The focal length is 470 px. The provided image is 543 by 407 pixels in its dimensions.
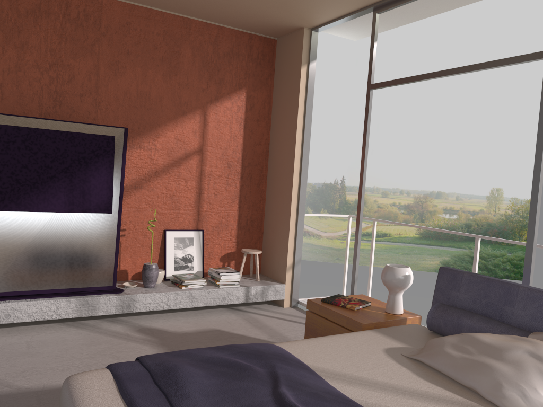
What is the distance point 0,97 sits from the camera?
4.28 m

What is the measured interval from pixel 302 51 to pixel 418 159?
57.0 feet

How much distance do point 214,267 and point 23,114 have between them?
2.55 metres

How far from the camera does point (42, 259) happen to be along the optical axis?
414cm

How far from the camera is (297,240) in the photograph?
17.6ft

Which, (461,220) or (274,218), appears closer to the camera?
(274,218)

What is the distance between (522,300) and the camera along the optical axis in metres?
2.66

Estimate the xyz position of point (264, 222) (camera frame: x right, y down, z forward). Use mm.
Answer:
(-89, 233, 5815)

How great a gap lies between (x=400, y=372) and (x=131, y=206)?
11.5 ft

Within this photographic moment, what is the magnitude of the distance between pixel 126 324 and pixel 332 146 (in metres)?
18.4

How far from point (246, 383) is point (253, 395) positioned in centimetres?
10

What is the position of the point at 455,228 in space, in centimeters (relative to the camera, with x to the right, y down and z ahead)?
(834, 114, 2127)

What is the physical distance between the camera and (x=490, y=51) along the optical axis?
20726mm

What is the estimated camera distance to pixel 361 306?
11.3ft

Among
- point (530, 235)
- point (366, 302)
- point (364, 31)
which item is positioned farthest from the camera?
point (364, 31)

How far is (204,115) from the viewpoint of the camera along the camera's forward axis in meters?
5.30

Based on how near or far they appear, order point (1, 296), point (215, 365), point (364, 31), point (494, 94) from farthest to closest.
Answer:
point (494, 94) → point (364, 31) → point (1, 296) → point (215, 365)

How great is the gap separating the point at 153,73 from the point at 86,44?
70cm

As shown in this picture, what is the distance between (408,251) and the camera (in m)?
21.6

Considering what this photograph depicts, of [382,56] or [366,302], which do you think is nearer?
[366,302]

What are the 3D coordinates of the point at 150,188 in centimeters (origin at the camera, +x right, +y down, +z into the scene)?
(-130, -16, 506)

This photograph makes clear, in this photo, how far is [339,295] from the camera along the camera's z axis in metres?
3.67

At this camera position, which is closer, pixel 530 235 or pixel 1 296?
pixel 530 235
